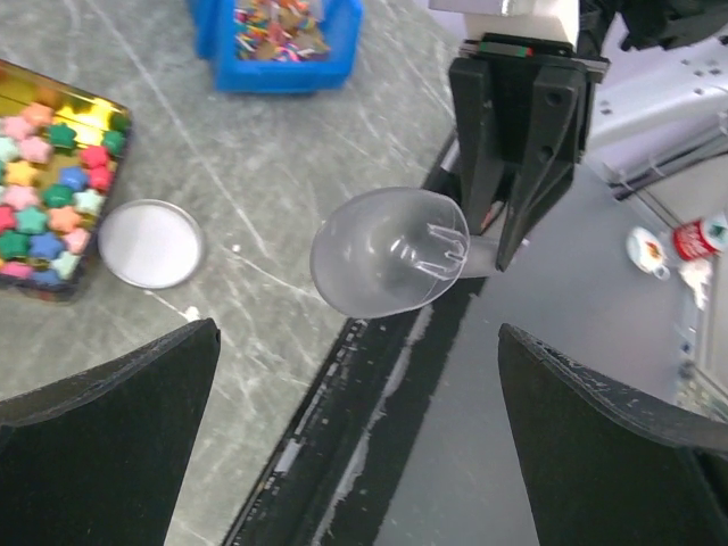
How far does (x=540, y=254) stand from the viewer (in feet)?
2.27

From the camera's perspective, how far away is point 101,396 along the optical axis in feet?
0.29

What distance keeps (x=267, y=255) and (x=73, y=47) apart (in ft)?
0.90

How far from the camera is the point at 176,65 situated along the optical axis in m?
0.52

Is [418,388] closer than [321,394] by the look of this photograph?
No

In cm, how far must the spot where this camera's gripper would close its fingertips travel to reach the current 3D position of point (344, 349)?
36.2

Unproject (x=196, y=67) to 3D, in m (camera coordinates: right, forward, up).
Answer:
(-0.181, 0.534, 0.222)

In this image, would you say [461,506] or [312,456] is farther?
[461,506]

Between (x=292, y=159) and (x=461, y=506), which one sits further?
(x=292, y=159)

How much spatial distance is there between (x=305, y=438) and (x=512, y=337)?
0.37 metres

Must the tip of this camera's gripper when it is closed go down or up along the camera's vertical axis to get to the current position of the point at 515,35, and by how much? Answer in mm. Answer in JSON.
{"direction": "up", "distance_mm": 144}

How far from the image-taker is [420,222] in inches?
9.66

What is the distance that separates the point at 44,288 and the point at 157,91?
0.24m

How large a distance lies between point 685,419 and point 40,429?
100mm

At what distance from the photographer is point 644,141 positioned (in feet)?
2.55

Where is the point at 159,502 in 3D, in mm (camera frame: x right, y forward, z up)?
(-47, 112, -52)

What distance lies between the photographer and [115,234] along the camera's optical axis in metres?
0.44

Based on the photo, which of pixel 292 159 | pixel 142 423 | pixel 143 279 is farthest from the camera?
pixel 292 159

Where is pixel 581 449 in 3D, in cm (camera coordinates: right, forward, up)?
(3.9, 8.7, -3.2)

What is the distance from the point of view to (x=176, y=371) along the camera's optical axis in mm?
120

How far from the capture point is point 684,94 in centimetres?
46.6

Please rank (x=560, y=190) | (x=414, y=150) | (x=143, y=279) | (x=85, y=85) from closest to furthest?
(x=560, y=190) < (x=143, y=279) < (x=85, y=85) < (x=414, y=150)

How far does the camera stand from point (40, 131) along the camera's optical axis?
1.406 ft

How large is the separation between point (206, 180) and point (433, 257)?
326mm

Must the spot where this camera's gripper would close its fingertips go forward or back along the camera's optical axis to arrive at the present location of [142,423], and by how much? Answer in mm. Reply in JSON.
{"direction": "back", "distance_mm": 46}

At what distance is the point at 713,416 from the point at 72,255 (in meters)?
0.90

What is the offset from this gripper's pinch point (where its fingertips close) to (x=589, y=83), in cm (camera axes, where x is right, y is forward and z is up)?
(12.2, 10.6, 11.8)
